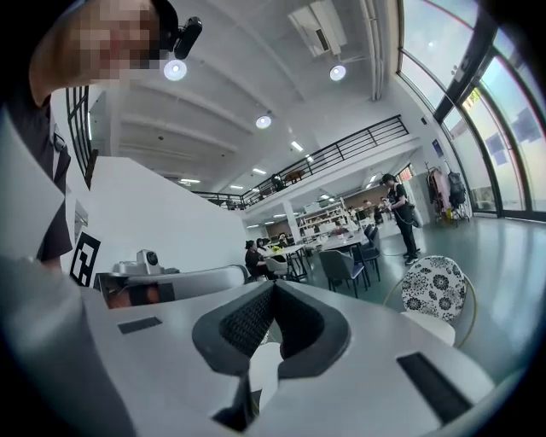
From this vantage point, how far off is pixel x=328, y=119?
4.08 m
What's the z-distance of pixel x=245, y=106 from the camera?
3.95 m
I need to know if pixel x=277, y=253 is closer than 4 m to the camera.
yes
Estimate the camera's range to pixel x=207, y=266.
2.70 m
